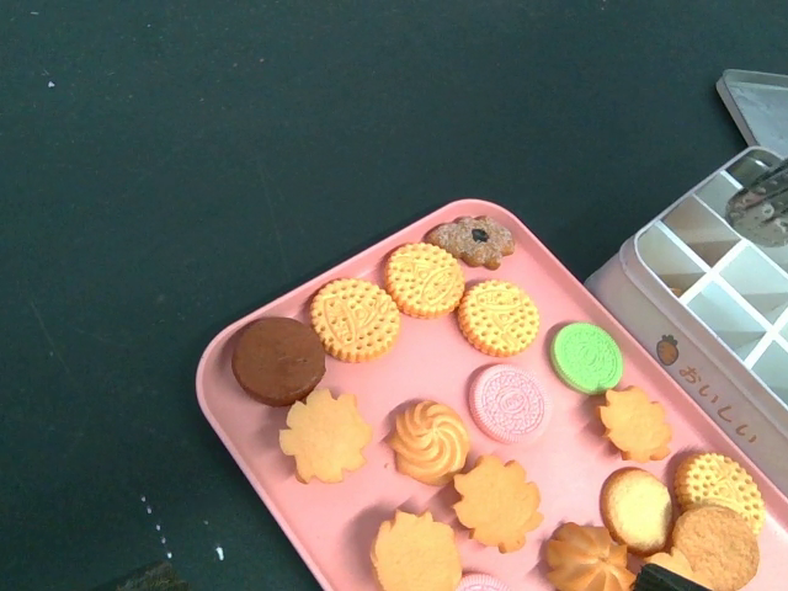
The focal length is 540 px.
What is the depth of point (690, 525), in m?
0.26
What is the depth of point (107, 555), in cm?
21.9
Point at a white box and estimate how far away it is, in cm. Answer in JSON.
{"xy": [779, 329], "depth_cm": 29.6}
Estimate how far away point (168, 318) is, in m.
0.27
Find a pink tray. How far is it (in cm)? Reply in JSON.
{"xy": [330, 516], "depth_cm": 24.3}
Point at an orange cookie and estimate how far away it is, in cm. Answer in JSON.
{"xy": [356, 319], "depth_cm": 28.3}
